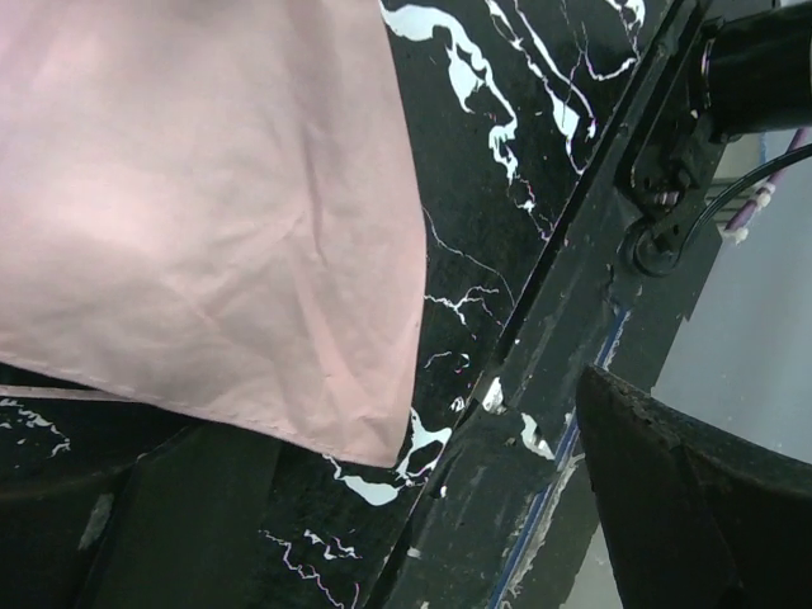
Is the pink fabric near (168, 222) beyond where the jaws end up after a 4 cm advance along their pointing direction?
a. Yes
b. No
b

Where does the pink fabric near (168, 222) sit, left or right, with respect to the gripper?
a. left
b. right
a

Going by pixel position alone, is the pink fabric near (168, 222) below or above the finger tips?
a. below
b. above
b

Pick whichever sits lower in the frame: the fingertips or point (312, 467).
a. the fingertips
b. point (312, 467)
b

